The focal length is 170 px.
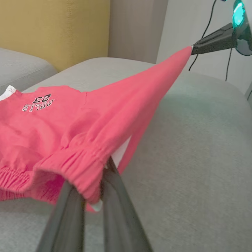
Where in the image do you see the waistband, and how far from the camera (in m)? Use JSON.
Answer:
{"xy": [78, 164], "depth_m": 0.082}

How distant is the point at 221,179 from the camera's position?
25.6 cm

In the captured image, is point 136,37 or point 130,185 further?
point 136,37

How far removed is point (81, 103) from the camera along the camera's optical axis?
28.4 cm

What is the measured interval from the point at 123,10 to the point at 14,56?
0.527 meters

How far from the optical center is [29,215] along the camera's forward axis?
0.155 m

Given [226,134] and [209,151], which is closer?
[209,151]

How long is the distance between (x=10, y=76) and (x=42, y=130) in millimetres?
423

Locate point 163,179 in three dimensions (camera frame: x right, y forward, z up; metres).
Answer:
(0.046, 0.227, -0.068)

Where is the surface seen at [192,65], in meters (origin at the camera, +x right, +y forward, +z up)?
(0.363, 1.046, 0.337)

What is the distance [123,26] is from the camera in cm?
84.2

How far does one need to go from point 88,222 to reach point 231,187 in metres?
0.197

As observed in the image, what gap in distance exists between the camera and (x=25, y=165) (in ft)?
0.516

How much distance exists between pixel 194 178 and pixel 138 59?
77.4 cm

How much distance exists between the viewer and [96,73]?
0.478 meters

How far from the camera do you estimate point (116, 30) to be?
0.860 meters

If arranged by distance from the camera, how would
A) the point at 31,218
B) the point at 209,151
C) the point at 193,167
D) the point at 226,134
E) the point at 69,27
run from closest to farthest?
1. the point at 31,218
2. the point at 193,167
3. the point at 209,151
4. the point at 226,134
5. the point at 69,27

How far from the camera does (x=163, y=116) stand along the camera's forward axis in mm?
334
